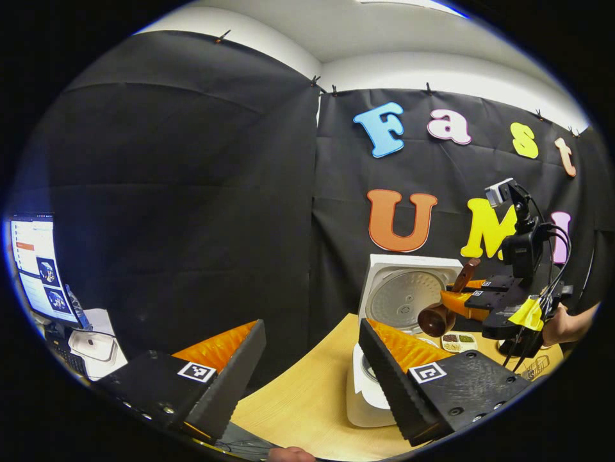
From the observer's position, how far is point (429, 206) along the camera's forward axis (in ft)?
2.44

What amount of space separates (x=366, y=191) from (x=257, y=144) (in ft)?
1.69

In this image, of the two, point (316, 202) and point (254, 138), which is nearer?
point (254, 138)

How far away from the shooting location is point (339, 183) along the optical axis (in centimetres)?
91.5

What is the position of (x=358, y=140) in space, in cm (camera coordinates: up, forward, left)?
(49.8, 87.5, -23.9)

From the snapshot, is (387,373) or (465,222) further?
(465,222)

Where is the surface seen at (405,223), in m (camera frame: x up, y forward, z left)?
(0.037, 0.796, -0.413)

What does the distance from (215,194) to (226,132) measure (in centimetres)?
24.8

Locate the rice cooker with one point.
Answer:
[369,391]

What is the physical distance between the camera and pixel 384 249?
831 mm

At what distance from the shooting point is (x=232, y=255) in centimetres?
66.5

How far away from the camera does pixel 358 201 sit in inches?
34.71

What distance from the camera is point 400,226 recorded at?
80.4 centimetres

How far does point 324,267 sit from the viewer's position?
936mm

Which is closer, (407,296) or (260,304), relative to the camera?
(407,296)

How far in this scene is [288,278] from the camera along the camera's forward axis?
86.3 centimetres

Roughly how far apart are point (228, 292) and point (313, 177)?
68.3cm

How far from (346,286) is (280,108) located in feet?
3.12
